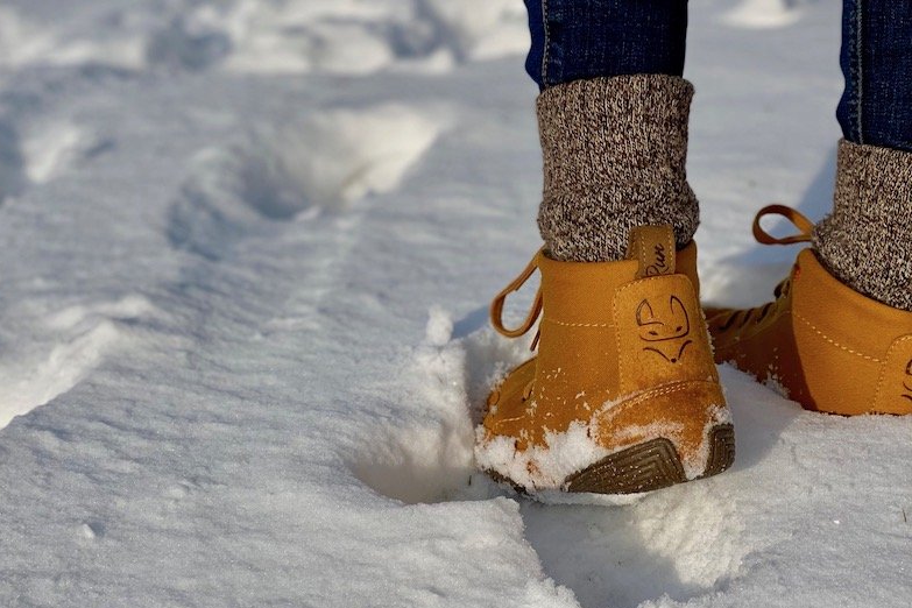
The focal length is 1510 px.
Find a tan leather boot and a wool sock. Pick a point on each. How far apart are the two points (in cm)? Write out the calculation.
Tan leather boot: pixel (609, 379), depth ≈ 82.1 cm
Wool sock: pixel (614, 163), depth ≈ 81.7 cm
Difference in the image plane ≈ 11.7 cm
Depth difference = 82.1 − 81.7 = 0.4 cm
Straight-line distance = √(difference in the image plane² + depth difference²) = √(11.7² + 0.4²) = 11.7 cm
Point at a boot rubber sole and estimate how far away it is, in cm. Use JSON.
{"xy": [645, 466], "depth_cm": 80.2}
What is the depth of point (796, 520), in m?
0.79
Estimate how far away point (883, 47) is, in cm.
78.5
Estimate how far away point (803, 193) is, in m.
1.20
